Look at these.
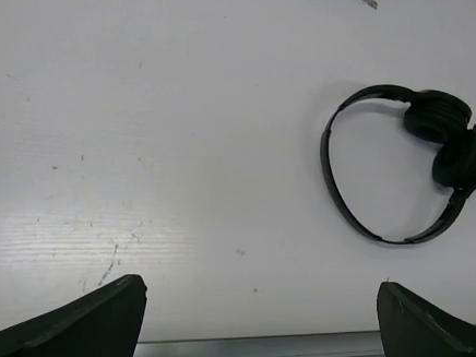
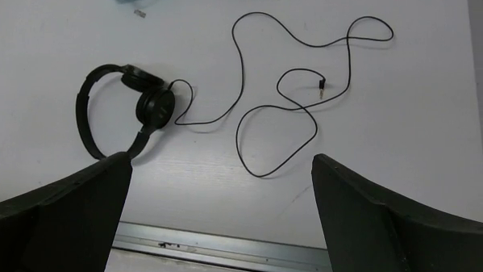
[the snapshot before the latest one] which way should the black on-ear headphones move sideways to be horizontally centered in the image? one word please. left
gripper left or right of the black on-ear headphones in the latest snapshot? right
